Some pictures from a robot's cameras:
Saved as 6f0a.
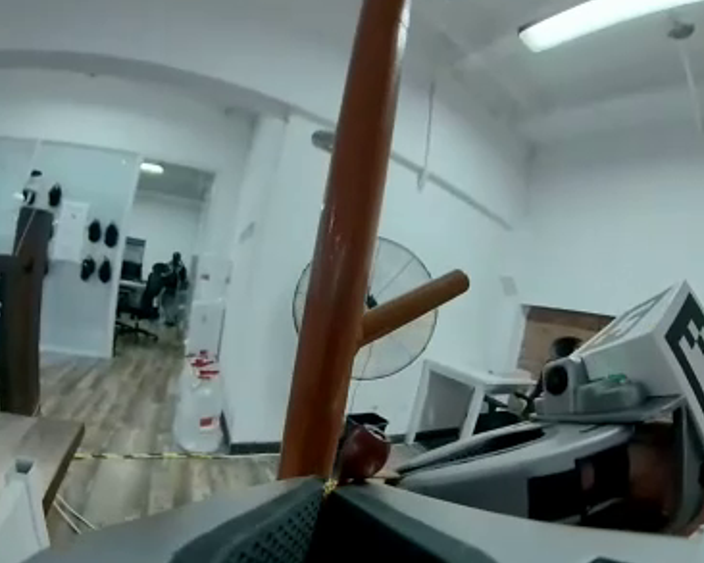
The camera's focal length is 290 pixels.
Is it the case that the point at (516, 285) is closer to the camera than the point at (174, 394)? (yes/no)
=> No.
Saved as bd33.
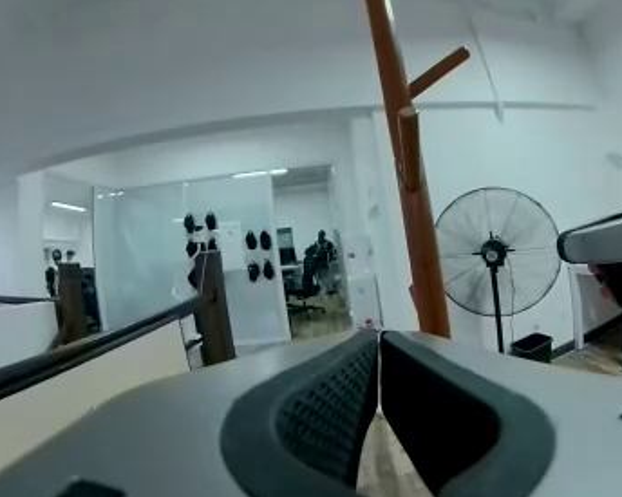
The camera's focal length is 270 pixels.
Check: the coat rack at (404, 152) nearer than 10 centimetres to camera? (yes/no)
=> No.
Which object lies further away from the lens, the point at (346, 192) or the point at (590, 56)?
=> The point at (346, 192).
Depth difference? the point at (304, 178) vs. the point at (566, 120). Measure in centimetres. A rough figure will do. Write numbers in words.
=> Four hundred sixty-five centimetres.
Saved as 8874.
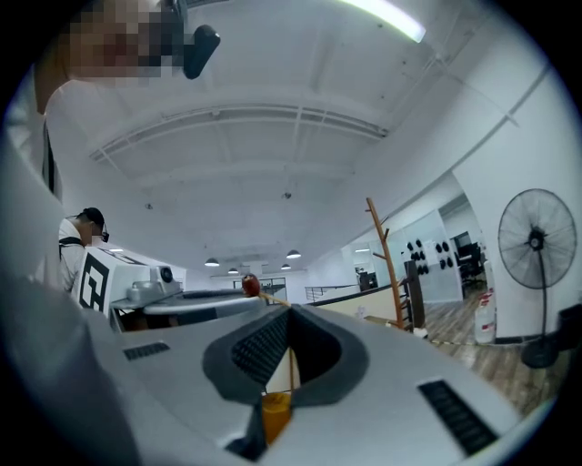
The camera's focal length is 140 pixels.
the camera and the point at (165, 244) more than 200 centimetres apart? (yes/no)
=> Yes.
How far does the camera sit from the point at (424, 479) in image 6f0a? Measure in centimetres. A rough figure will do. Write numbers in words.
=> Ten centimetres.
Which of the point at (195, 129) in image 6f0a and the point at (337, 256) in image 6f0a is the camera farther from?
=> The point at (195, 129) in image 6f0a.
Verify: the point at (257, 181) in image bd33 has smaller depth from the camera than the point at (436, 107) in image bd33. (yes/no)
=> No.
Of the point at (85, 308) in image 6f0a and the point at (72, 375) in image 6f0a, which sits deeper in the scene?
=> The point at (85, 308) in image 6f0a.
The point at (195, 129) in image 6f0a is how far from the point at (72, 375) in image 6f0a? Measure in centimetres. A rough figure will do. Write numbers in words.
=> Two hundred ninety-seven centimetres.
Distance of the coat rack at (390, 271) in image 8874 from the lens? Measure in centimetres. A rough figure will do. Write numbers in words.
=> Sixty-nine centimetres.
